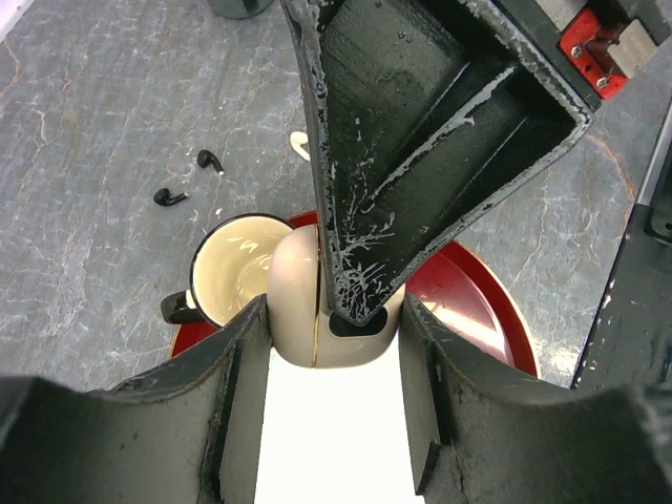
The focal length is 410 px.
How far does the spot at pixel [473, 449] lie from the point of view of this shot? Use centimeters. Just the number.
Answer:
6.7
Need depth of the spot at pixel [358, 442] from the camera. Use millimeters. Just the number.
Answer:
323
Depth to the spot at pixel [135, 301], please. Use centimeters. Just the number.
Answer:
38.4
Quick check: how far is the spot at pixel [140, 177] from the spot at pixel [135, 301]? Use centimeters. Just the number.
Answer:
12.8
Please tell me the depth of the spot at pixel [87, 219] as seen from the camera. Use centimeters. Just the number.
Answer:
41.0
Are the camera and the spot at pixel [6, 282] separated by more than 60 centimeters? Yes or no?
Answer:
No.
